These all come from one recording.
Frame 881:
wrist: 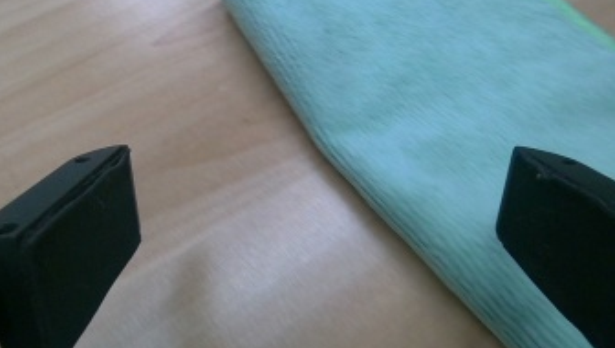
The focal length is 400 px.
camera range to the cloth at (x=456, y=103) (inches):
5.9
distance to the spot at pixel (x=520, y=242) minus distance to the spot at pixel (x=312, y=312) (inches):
-1.2
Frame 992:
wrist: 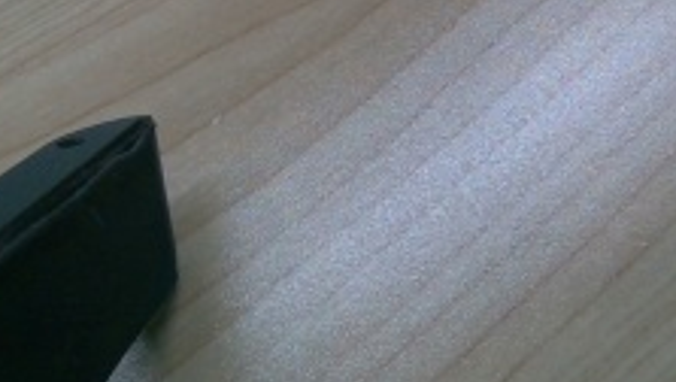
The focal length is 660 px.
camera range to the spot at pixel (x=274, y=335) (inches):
3.8
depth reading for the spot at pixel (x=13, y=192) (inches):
2.8
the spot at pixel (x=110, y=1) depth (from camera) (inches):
4.7
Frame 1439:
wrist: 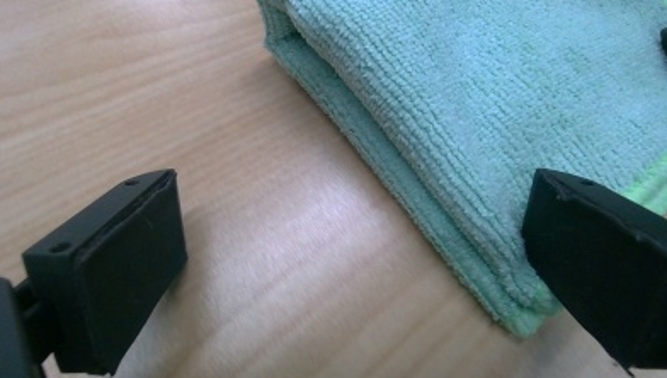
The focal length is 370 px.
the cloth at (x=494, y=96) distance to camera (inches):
3.7
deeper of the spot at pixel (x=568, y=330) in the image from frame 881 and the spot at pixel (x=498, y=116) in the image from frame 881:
spot at pixel (x=498, y=116) in the image from frame 881
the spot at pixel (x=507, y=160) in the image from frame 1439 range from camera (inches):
3.5
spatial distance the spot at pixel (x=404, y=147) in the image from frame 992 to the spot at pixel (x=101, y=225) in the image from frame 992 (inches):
1.8
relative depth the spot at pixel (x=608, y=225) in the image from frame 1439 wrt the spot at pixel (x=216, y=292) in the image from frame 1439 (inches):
-1.1
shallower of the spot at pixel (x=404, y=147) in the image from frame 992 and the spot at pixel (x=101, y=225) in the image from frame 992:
spot at pixel (x=101, y=225) in the image from frame 992
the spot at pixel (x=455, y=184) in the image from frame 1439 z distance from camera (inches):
3.4
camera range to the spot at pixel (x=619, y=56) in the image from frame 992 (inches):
4.0
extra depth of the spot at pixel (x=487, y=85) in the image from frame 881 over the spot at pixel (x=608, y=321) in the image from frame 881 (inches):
3.3
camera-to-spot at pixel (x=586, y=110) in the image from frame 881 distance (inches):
5.9
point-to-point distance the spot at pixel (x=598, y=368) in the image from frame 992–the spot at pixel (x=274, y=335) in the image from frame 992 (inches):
1.8
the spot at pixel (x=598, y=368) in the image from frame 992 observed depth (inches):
3.5
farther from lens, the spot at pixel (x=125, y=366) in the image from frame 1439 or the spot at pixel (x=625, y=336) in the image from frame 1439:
spot at pixel (x=125, y=366) in the image from frame 1439
